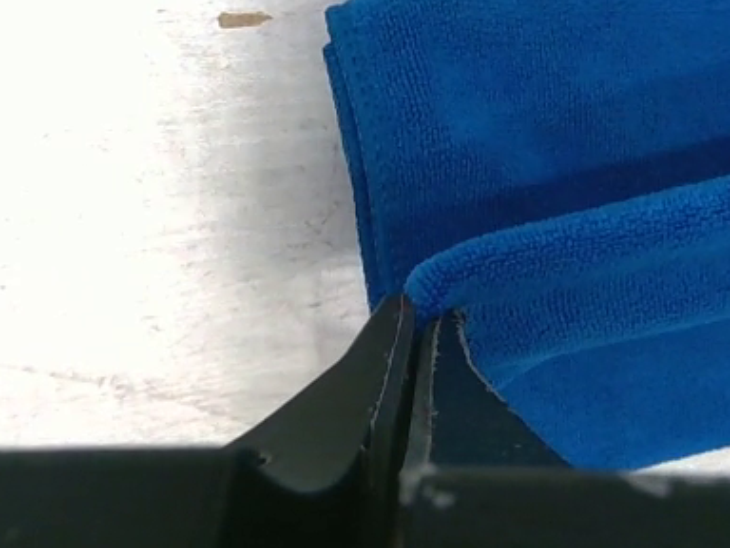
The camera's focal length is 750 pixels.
Which has the larger depth value, the surface at <345, 392> or the surface at <14, 86>? Reply in plain English.
Answer:
In terms of distance to the camera, between the surface at <345, 392> and the surface at <14, 86> the larger belongs to the surface at <14, 86>.
The surface at <687, 229> is how far from the camera, in cm? Reply in plain English.
Answer:
Looking through the camera, the surface at <687, 229> is about 14 centimetres away.
Relative to the camera, is the surface at <352, 411> farther off than the surface at <620, 160>?
Answer:
No
How far from the camera would you say the surface at <249, 299> is, in cm? Reply in plain English.
Answer:
The surface at <249, 299> lies at roughly 21 centimetres from the camera.
distance from camera to the surface at <658, 459>, in cm? Reply in plain English.
Answer:
Looking through the camera, the surface at <658, 459> is about 22 centimetres away.
How far is the surface at <658, 459> located from the surface at <249, 299>, in cm? Reply in plain English.
Answer:
The estimated distance from the surface at <249, 299> to the surface at <658, 459> is 13 centimetres.
